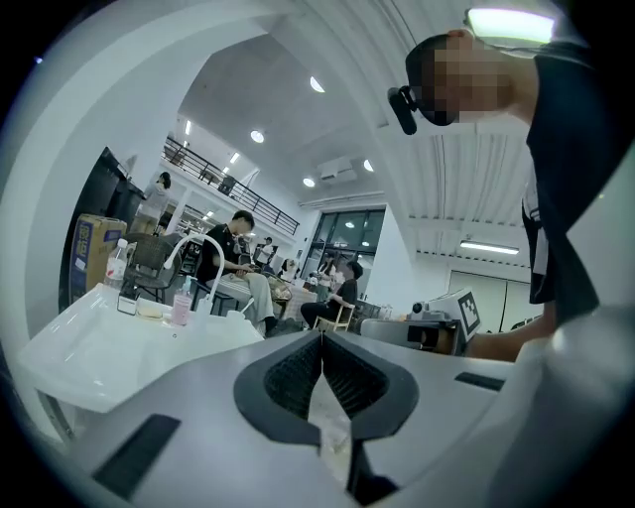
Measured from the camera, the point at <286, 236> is 7.27 meters away.
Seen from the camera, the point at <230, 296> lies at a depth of 1.26 meters.
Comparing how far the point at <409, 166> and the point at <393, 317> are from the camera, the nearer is the point at <409, 166>.
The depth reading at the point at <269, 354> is 0.07 meters.
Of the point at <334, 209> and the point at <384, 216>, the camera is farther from the point at <334, 209>.
